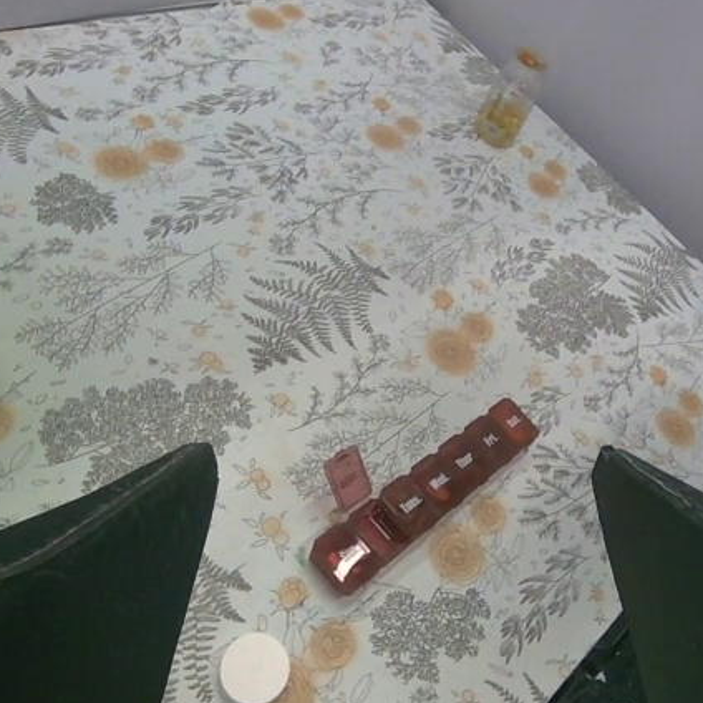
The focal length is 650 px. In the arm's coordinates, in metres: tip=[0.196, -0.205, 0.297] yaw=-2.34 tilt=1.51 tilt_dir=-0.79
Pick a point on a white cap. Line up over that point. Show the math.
White cap: at (256, 667)
Spot straight below the gripper: (238, 687)
Gap right in the image ≈ 0.008 m
Gap up in the image ≈ 0.010 m
Image right, in the arm's axes = (cos(yaw), sin(yaw)) = (cos(-2.34), sin(-2.34)) = (-0.696, -0.718)
Image up, in the arm's axes = (-sin(yaw), cos(yaw)) = (0.718, -0.696)
Move = gap right × image right + gap up × image up = 0.008 × (-0.696, -0.718) + 0.010 × (0.718, -0.696) = (0.002, -0.013) m
Goal = tip + move = (0.196, -0.205) + (0.002, -0.013) = (0.198, -0.218) m
Distance to move = √(0.002² + (-0.013)²) = 0.013 m
Lined up before moving (within 0.02 m)? 0.013 < 0.02, so yes
